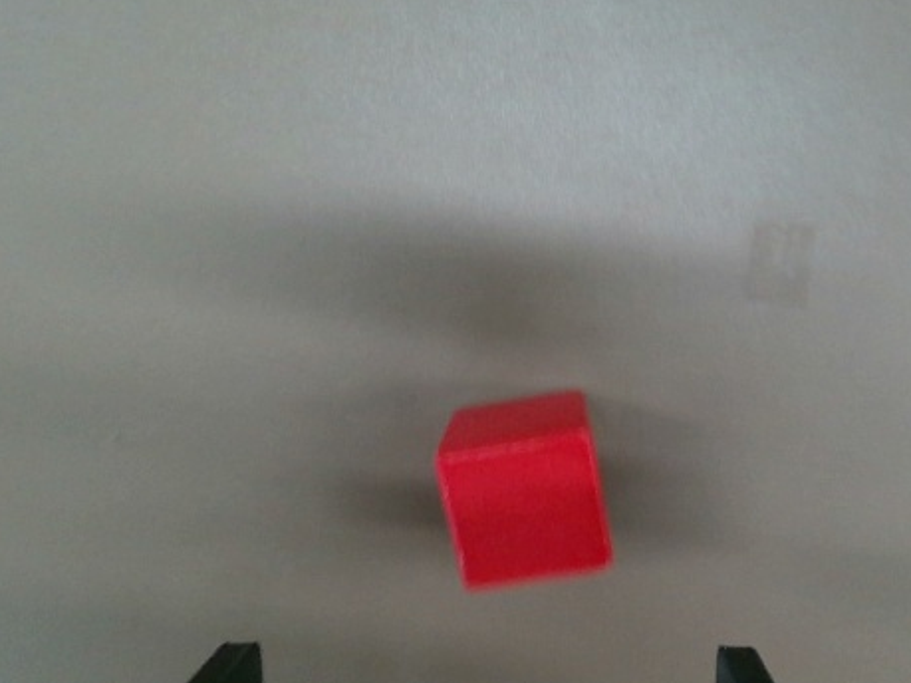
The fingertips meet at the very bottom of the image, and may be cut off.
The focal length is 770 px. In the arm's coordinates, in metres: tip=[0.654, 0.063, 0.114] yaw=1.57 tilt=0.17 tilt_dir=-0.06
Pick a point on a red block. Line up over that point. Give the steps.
Red block: pixel (519, 473)
Where the gripper would land: (508, 520)
Offset right in the image ≈ 0.004 m
Offset up in the image ≈ 0.015 m
Image right, in the arm's axes = (cos(yaw), sin(yaw)) = (cos(1.57), sin(1.57)) = (0.001, 1.000)
Image up, in the arm's axes = (-sin(yaw), cos(yaw)) = (-1.000, 0.001)
Move = offset right × image right + offset up × image up = 0.004 × (0.001, 1.000) + 0.015 × (-1.000, 0.001) = (-0.015, 0.004) m
Goal = tip + move = (0.654, 0.063) + (-0.015, 0.004) = (0.639, 0.067) m
Length of the move = √((-0.015)² + 0.004²) = 0.016 m
Lined up to begin with (within 0.02 m)? 0.016 < 0.02, so yes
